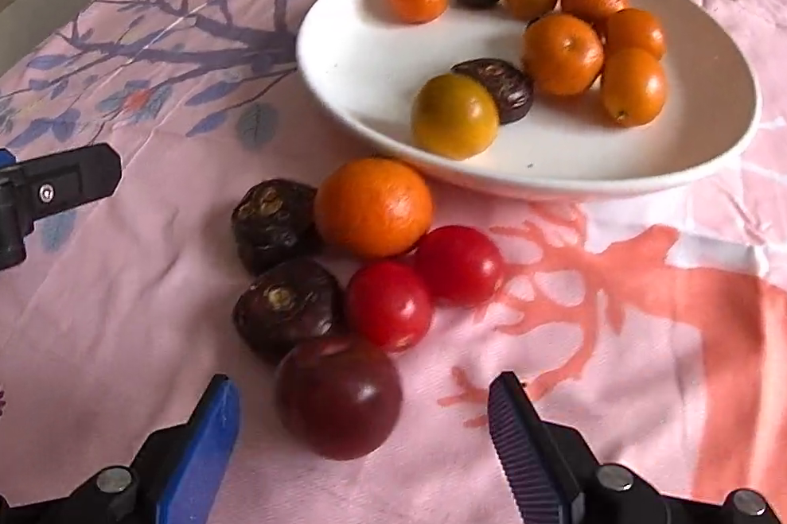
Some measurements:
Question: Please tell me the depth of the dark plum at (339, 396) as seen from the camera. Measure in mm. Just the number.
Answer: 134

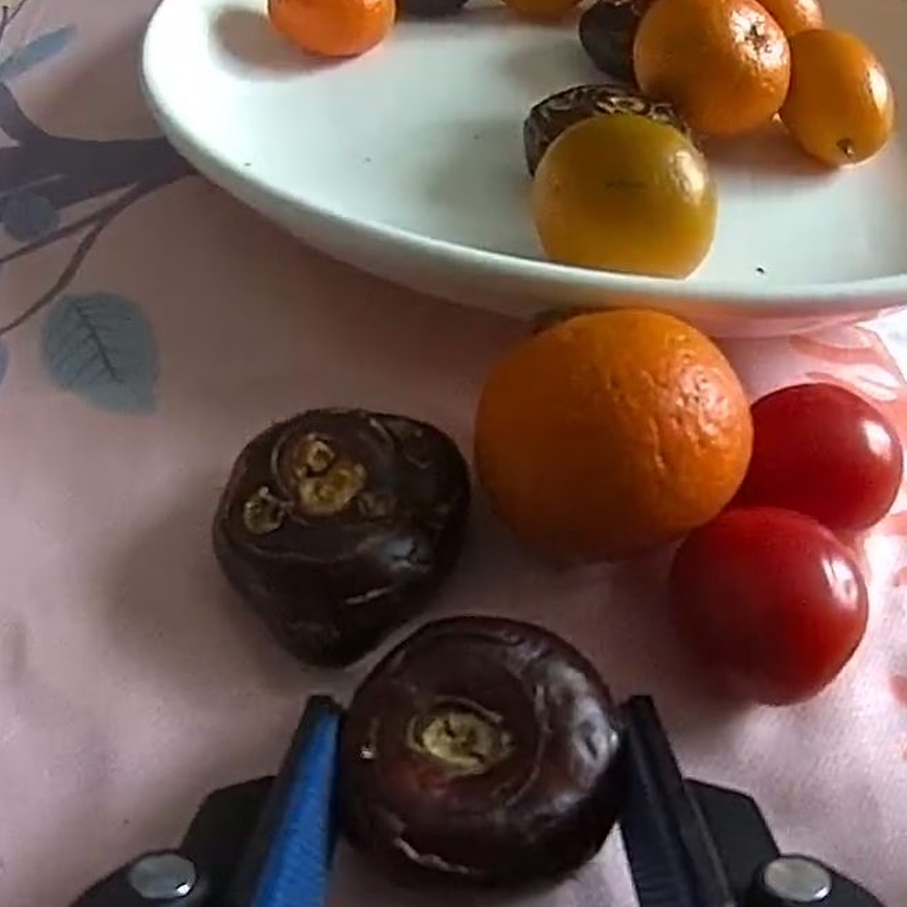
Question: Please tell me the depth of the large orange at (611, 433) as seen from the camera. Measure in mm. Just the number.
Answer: 119

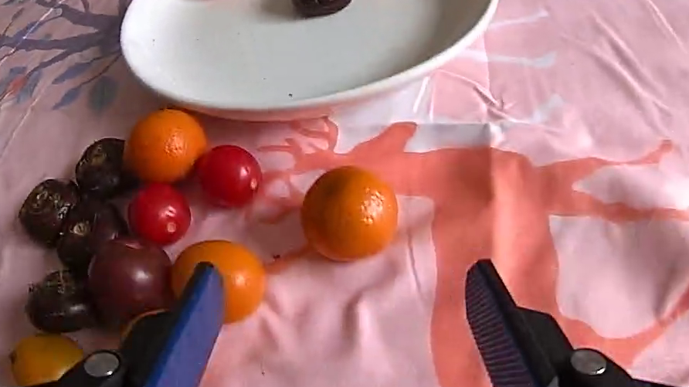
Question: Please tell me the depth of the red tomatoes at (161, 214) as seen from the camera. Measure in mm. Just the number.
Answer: 206

